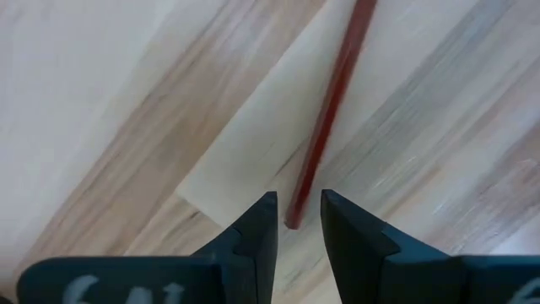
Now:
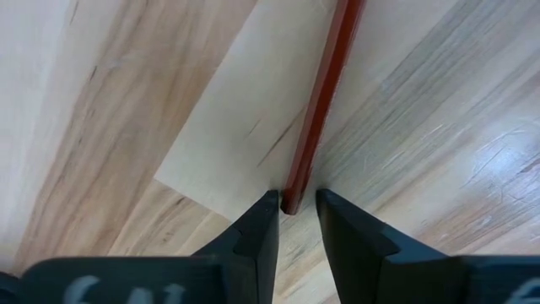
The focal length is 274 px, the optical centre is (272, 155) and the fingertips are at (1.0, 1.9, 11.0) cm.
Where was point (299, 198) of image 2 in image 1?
[301, 213]
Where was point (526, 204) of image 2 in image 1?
[491, 228]
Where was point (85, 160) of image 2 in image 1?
[117, 172]
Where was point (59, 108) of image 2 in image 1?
[110, 125]
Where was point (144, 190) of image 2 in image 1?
[163, 203]
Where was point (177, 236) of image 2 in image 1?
[185, 250]
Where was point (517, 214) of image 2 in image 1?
[486, 238]
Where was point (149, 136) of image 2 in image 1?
[177, 155]
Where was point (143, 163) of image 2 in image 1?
[167, 178]
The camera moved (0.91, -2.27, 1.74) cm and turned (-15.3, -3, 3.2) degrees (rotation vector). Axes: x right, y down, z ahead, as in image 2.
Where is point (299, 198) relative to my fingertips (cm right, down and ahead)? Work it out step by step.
In image 1: (301, 213)
Lens distortion: small
Corrected for the turn = (301, 213) rotated by (15.3, 3, -3.2) degrees = (316, 137)
Disparity in y = 137 − 198 = -61 px
Pixels from centre = 137 − 155 = -18 px
Depth = (focal length × move down − pixels from centre × move ahead) / disparity = (274 × (-2.27) − (-18) × 1.74) / (-61) = (-621.98 − (-31.32)) / (-61) = -590.66 / (-61) = 9.7 cm
Right of the camera = (x − centre x) × depth / focal length = (299 − 272) × 9.7 / 274 = 1.0 cm
Down from the camera = (y − centre y) × depth / focal length = (198 − 155) × 9.7 / 274 = 1.5 cm
Offset = (right, down, depth) − fingertips = (1.0, 1.5, 9.7) − (1.0, 1.9, 11.0) = (0.0, -0.4, -1.3) cm
Between the fingers? yes
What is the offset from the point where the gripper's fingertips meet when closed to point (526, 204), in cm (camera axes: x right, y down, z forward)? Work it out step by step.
In image 1: (491, 228)
Lens distortion: small
Corrected for the turn = (491, 228) rotated by (15.3, 3, -3.2) degrees = (510, 142)
Disparity in y = 142 − 204 = -62 px
Pixels from centre = 142 − 155 = -13 px
Depth = (focal length × move down − pixels from centre × move ahead) / disparity = (274 × (-2.27) − (-13) × 1.74) / (-62) = (-621.98 − (-22.62)) / (-62) = -599.36 / (-62) = 9.7 cm
Right of the camera ≈ 9.1 cm
Down from the camera ≈ 1.8 cm
Offset = (right, down, depth) − fingertips = (9.1, 1.8, 9.7) − (1.0, 1.9, 11.0) = (8.1, -0.1, -1.3) cm
Between the fingers? no
